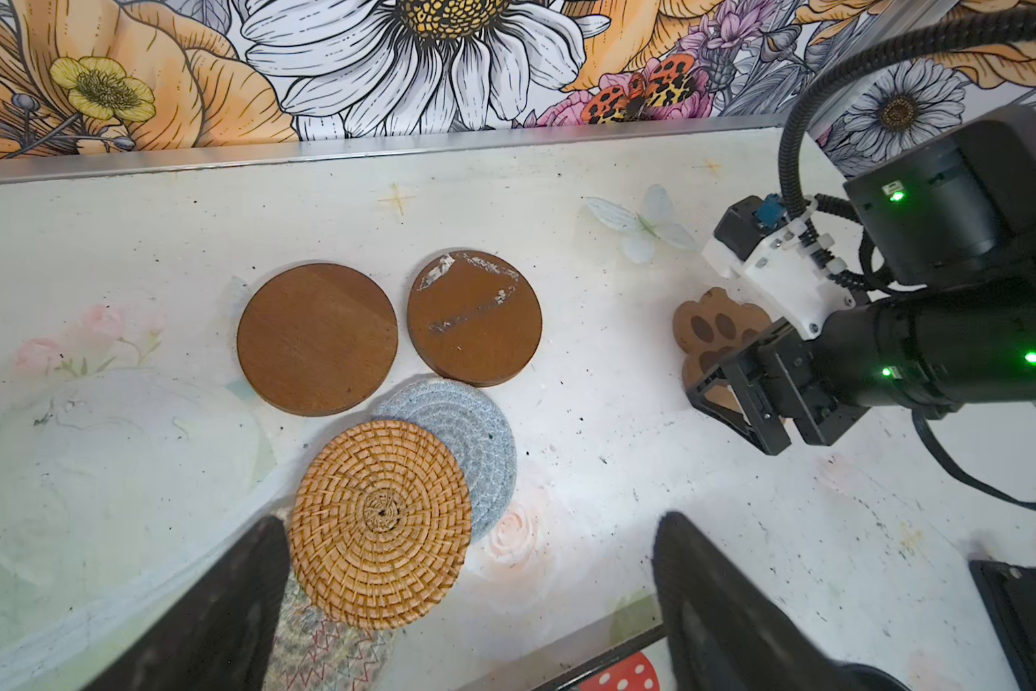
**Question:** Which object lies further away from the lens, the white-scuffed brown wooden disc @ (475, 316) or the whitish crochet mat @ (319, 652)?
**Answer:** white-scuffed brown wooden disc

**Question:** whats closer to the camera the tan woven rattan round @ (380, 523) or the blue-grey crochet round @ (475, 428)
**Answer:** tan woven rattan round

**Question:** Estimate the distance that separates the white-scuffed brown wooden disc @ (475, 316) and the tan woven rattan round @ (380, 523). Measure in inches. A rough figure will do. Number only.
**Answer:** 6

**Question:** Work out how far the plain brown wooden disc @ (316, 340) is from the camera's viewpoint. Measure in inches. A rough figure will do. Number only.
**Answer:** 13

